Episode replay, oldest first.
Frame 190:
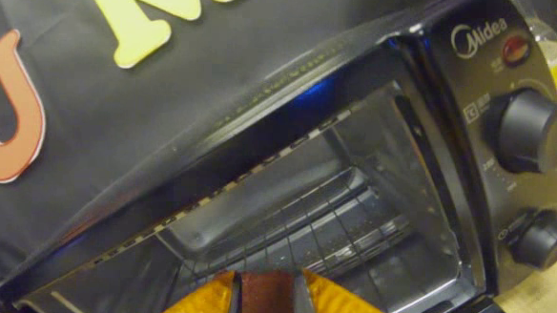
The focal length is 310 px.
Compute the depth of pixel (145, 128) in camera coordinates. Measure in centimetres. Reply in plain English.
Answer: Approximately 50.2 centimeters.
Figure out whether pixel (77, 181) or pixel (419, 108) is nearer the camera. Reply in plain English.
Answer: Looks like pixel (419, 108).
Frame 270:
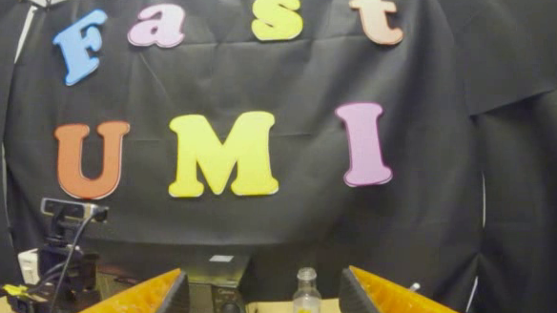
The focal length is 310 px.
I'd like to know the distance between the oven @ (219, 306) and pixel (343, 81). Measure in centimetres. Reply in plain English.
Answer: It comes to 87.8 centimeters.
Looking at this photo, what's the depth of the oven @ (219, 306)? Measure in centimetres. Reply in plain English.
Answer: 49.7 centimeters or so.
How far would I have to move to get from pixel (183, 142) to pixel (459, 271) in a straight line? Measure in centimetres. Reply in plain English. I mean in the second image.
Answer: It comes to 112.2 centimeters.
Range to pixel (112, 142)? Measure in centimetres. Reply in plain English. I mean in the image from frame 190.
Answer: It's roughly 50.0 centimeters from the lens.
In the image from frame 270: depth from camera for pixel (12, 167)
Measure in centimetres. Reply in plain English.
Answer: About 88.8 centimeters.
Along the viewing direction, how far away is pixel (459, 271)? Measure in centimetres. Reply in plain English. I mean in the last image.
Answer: 90.2 centimeters or so.
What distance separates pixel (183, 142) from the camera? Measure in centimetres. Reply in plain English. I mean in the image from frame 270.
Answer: Looks like 99.0 centimeters.
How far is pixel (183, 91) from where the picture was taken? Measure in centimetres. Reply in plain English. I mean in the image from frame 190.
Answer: Around 49.3 centimeters.
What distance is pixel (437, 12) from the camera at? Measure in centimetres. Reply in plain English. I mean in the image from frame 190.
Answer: About 8.2 centimeters.
